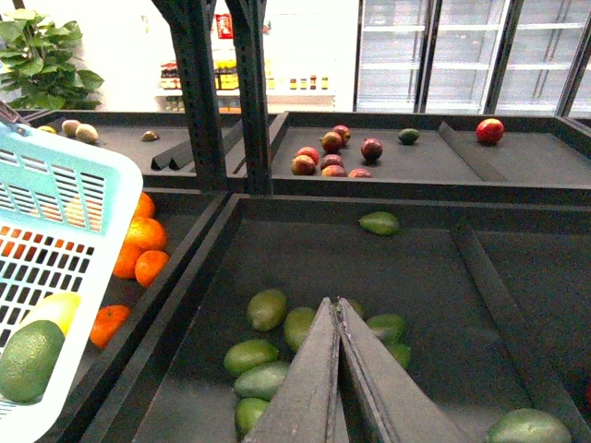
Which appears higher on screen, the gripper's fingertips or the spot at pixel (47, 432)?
The gripper's fingertips.

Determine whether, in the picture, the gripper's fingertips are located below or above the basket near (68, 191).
Below.

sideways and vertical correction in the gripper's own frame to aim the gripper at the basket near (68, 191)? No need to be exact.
Left by 278 mm, down by 112 mm.

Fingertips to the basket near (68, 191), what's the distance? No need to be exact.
437 mm.

